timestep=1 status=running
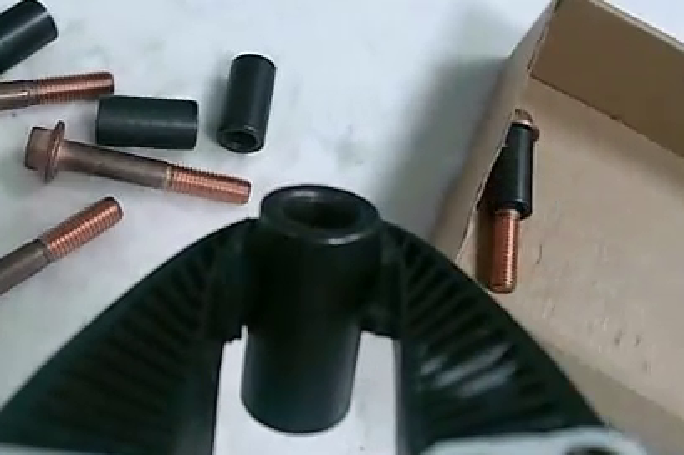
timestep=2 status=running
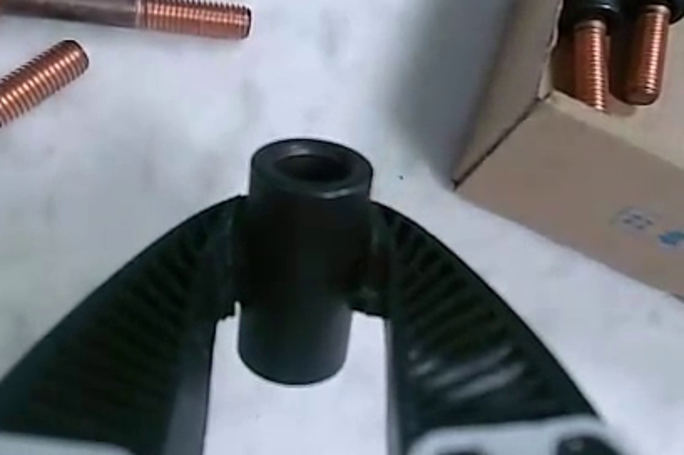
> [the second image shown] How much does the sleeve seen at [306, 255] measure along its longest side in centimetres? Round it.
About 4 cm.
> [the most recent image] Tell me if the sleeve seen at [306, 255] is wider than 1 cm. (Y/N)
Y.
